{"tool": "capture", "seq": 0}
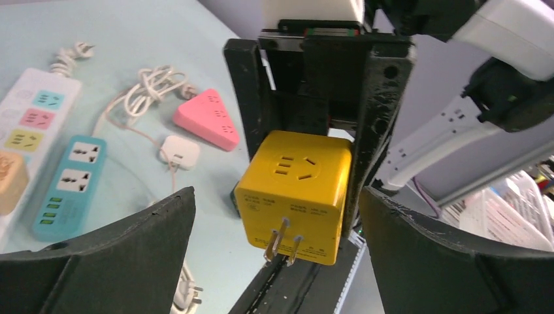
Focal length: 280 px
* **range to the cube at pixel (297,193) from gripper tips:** 1.1 centimetres
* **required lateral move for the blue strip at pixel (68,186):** left
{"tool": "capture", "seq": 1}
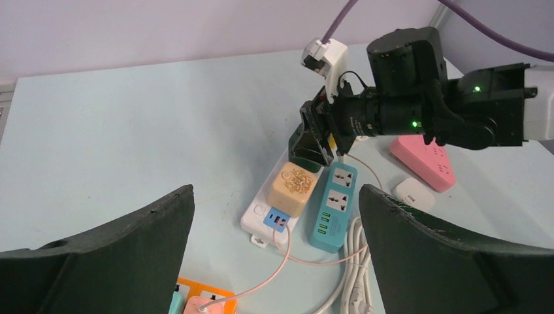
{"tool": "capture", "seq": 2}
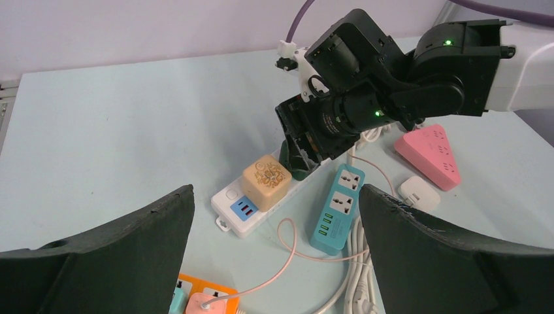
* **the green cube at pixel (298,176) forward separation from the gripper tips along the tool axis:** 19.3 centimetres
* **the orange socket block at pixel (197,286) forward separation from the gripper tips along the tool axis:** 2.4 centimetres
